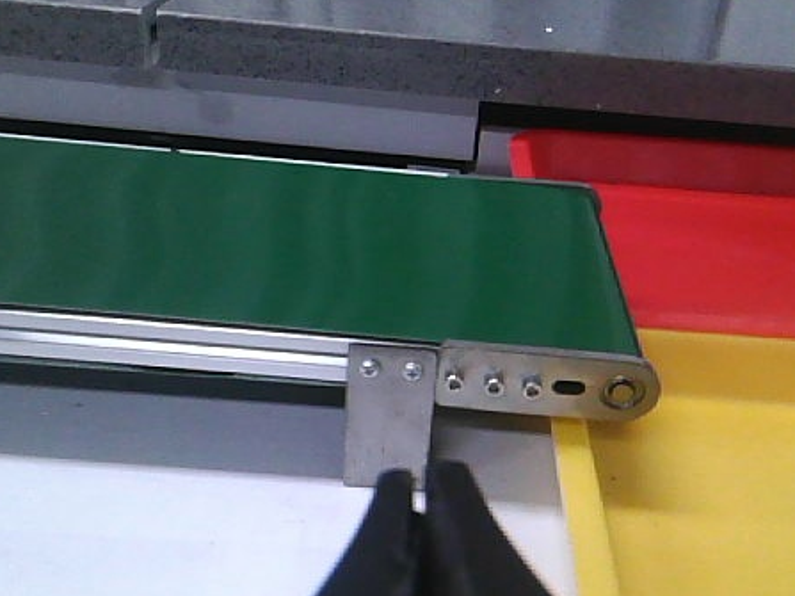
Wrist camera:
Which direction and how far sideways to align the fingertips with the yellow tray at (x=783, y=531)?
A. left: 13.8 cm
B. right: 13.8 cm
B
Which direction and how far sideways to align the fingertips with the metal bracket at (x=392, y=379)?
Left: 1.3 cm
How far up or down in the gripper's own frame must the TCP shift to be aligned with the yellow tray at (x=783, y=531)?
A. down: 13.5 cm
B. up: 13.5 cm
A
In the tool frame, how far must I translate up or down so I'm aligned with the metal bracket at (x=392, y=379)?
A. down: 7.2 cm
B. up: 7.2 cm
A
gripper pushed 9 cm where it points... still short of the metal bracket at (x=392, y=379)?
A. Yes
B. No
A
